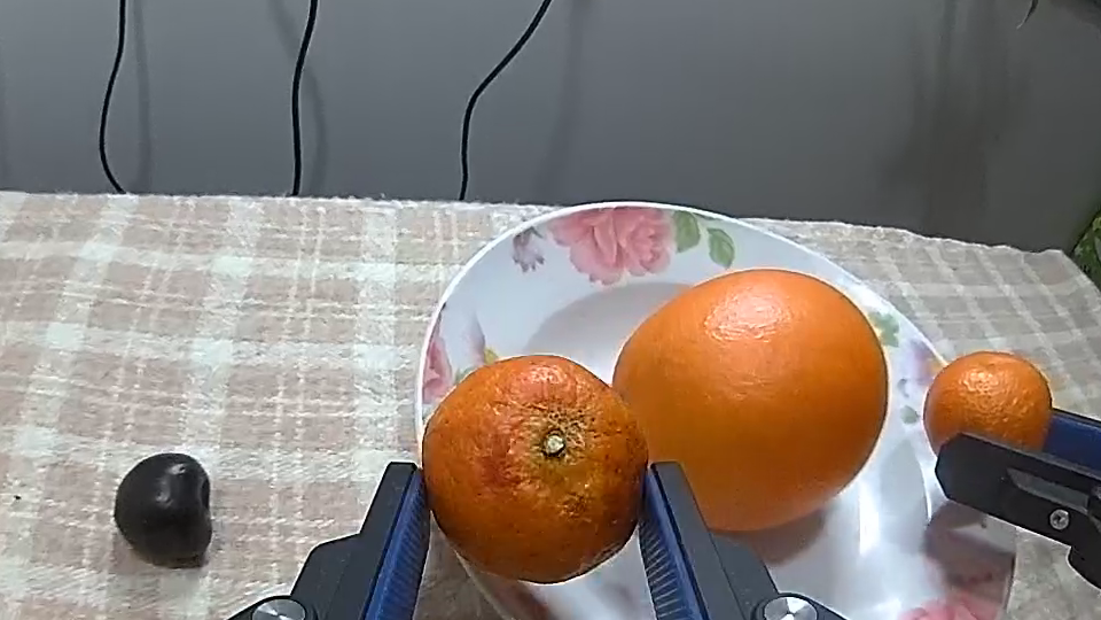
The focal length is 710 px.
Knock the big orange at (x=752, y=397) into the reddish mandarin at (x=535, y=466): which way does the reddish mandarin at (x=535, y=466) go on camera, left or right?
left

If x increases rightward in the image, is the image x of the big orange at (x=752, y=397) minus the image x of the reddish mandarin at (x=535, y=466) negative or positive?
positive

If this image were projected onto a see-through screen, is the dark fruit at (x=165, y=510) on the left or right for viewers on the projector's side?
left

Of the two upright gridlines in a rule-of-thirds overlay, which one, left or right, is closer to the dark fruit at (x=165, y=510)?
left

